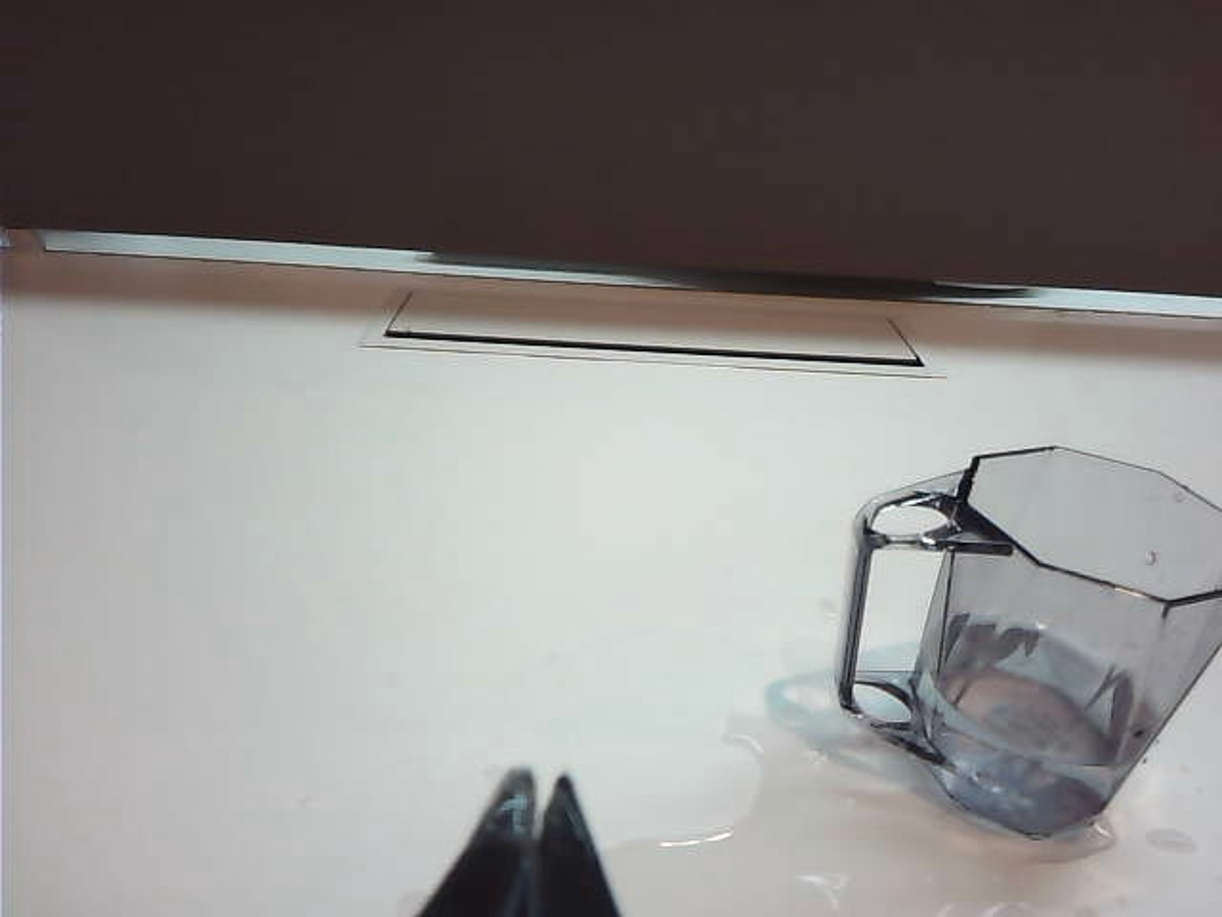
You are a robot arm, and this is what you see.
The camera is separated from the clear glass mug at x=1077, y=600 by 0.224 meters.
